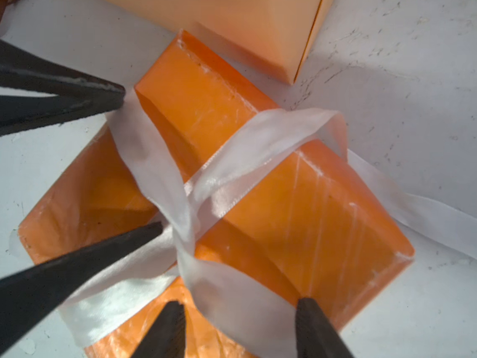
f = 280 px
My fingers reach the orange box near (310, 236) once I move 2.6 cm to the right, 1.6 cm up and 1.8 cm forward.
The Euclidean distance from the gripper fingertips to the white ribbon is 0.8 cm.
